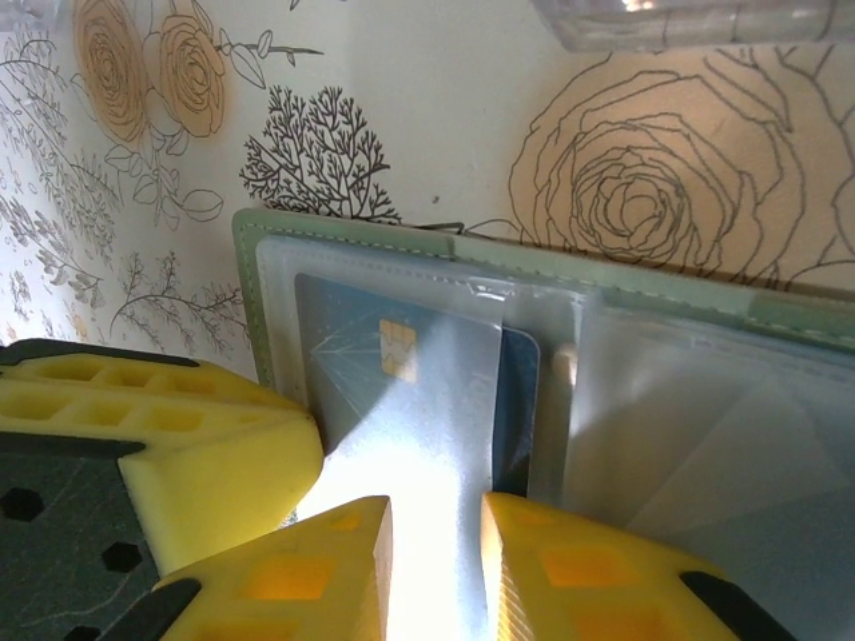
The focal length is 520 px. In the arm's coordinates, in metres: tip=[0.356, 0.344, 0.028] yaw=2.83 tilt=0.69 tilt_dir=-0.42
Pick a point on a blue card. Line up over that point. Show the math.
Blue card: at (389, 353)
Spot straight below the gripper: (462, 496)
Gap right in the image ≈ -0.017 m
Gap up in the image ≈ 0.026 m
Image right, in the arm's axes = (cos(yaw), sin(yaw)) = (cos(2.83), sin(2.83)) = (-0.952, 0.307)
Image up, in the arm's axes = (-sin(yaw), cos(yaw)) = (-0.307, -0.952)
Move = gap right × image right + gap up × image up = -0.017 × (-0.952, 0.307) + 0.026 × (-0.307, -0.952) = (0.008, -0.030) m
Target = tip + move = (0.356, 0.344) + (0.008, -0.030) = (0.364, 0.314) m
Distance to move = √(0.008² + (-0.030)²) = 0.031 m
Lined up to begin with (within 0.02 m)? 0.031 ≥ 0.02, so no
